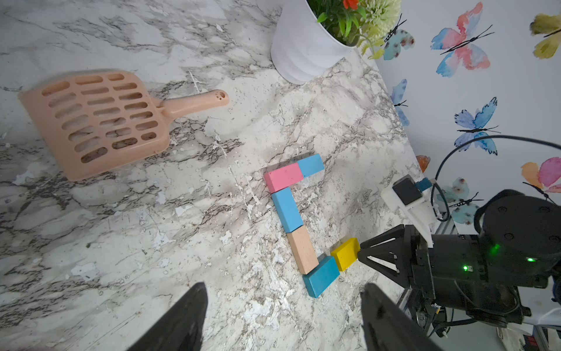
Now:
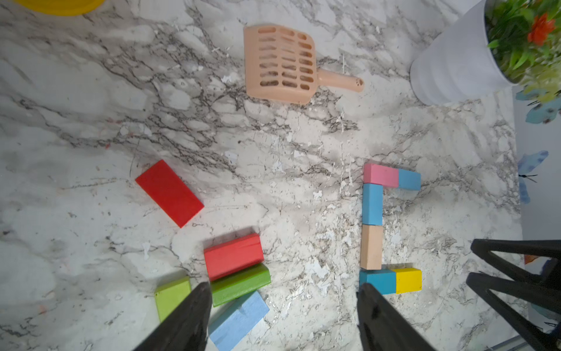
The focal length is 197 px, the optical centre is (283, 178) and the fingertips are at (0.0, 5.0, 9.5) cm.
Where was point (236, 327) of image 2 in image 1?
out of view
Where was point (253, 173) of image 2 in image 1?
[130, 268]
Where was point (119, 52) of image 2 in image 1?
out of view
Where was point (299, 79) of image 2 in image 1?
[136, 130]
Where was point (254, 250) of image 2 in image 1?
out of view
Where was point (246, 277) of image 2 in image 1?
out of view
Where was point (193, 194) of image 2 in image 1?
out of view
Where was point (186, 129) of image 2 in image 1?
out of view
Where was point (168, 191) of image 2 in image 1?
out of view
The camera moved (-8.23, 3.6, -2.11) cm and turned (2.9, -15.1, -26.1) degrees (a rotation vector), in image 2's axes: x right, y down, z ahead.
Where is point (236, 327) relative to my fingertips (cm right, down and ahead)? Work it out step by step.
Same point in image 1: out of view, so can't triangulate
Depth by eye ≈ 21.1 cm
Right of the camera ≈ -5.0 cm
Down from the camera ≈ 14.9 cm
From the fingertips = (right, down, depth) - fingertips = (-5.0, 14.9, 21.1) - (0.0, 5.0, 9.5) = (-5.0, 9.9, 11.6) cm
Would the fingertips close on that exact spot? no
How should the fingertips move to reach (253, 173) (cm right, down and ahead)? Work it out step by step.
Same point in image 1: (130, 268)
Lens distortion: small
Corrected for the turn = (130, 268) rotated by (-2.9, 15.1, 26.1) degrees = (177, 209)
Shift in x = 177 - 253 = -76 px
Pixels from centre = 177 - 283 = -106 px
Depth = (focal length · move right - pixels from centre · move ahead) / shift = (197 · (-8.23) - (-106) · (-2.11)) / (-76) = (-1621.31 - 223.66) / (-76) = -1844.97 / (-76) = 24.3 cm
Right of the camera = (x - centre x) · depth / focal length = (253 - 283) · 24.3 / 197 = -3.7 cm
Down from the camera = (y - centre y) · depth / focal length = (173 - 178) · 24.3 / 197 = -0.6 cm
From the fingertips = (right, down, depth) - fingertips = (-3.7, -0.6, 24.3) - (0.0, 5.0, 9.5) = (-3.7, -5.6, 14.8) cm
Would the fingertips close on that exact spot? no
